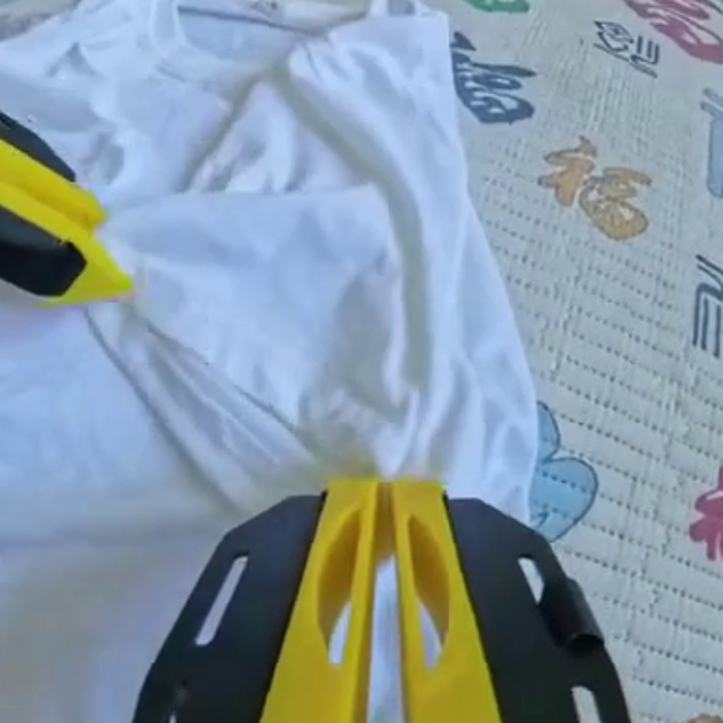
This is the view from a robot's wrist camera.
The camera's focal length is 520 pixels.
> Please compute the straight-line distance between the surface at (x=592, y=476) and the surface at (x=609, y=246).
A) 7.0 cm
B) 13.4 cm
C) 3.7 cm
B) 13.4 cm
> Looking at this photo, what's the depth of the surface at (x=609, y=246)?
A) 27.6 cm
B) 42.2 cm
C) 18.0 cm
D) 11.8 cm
A) 27.6 cm
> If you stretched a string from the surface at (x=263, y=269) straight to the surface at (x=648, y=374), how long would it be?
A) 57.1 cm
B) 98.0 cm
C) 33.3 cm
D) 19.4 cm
D) 19.4 cm
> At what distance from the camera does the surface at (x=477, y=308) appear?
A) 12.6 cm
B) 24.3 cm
B) 24.3 cm
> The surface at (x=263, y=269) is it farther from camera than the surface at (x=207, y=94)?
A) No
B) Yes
A) No
